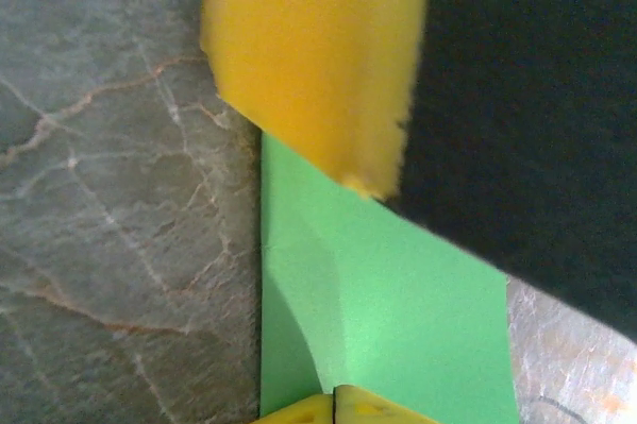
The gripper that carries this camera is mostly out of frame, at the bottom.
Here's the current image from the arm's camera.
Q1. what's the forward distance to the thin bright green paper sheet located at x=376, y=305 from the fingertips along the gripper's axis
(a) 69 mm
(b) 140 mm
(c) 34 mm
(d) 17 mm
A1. (d) 17 mm

